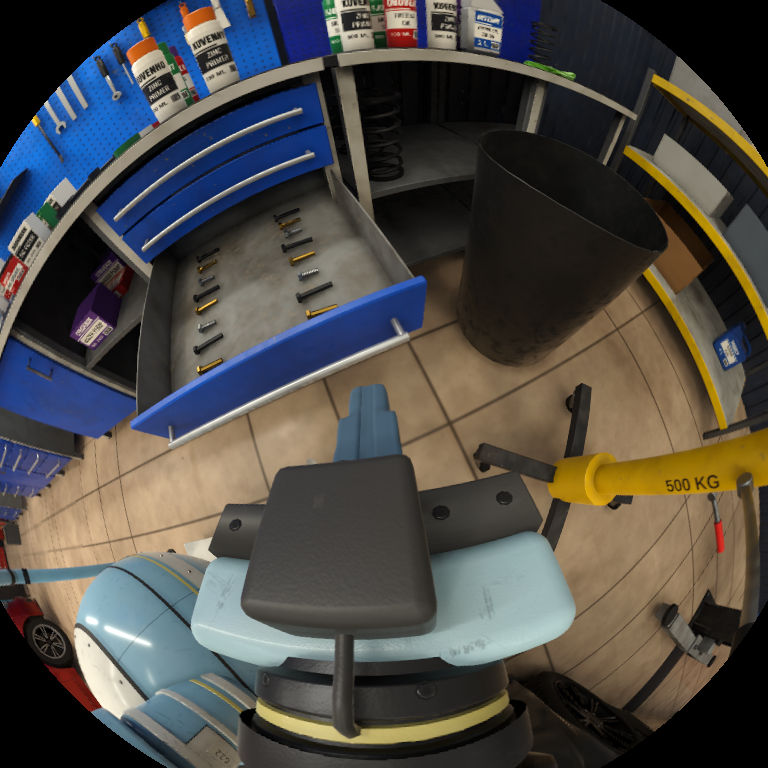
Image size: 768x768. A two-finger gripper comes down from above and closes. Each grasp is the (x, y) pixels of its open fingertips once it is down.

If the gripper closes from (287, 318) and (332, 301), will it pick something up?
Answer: No

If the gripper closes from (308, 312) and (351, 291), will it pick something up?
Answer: No

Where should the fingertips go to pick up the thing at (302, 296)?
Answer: [[296, 303], [336, 282]]

